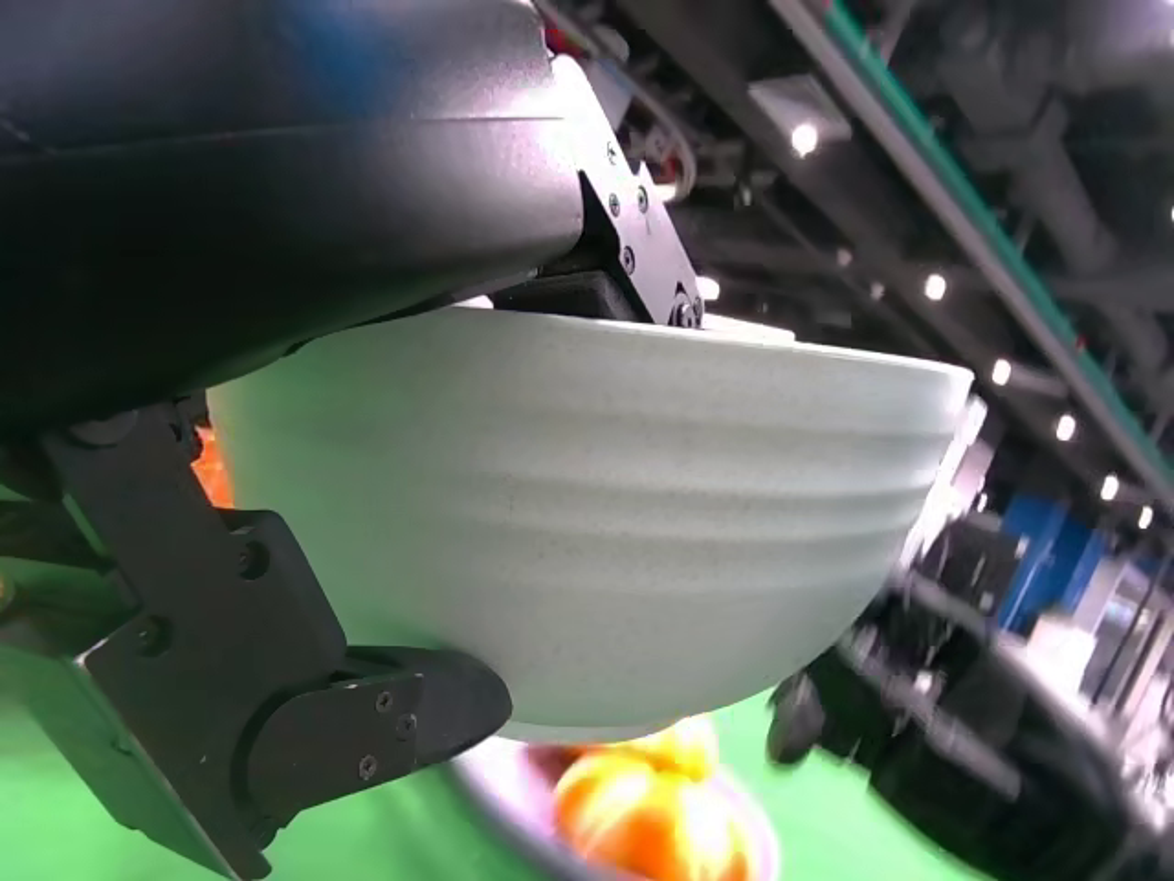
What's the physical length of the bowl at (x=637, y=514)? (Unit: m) approximately 0.106 metres
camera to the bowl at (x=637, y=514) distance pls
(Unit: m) approximately 0.093 metres
